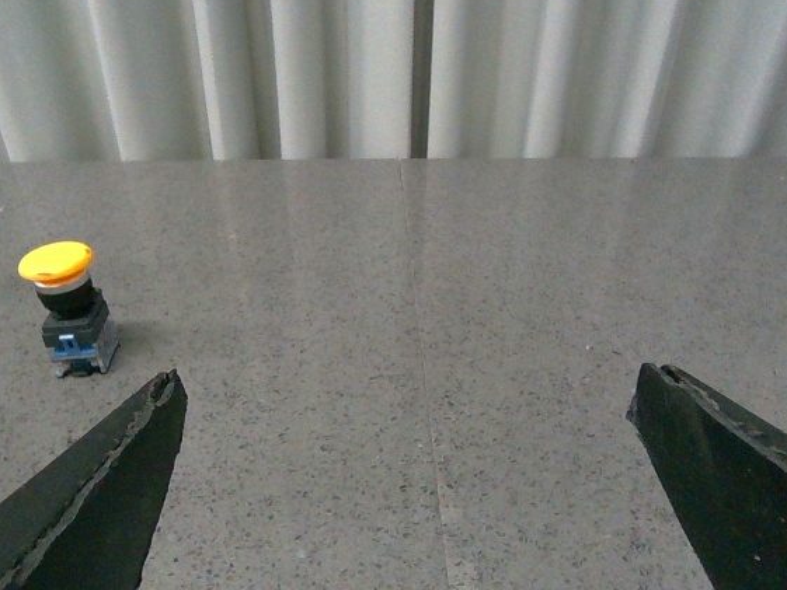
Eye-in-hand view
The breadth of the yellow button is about 37 millimeters.
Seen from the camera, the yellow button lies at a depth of 309 millimeters.
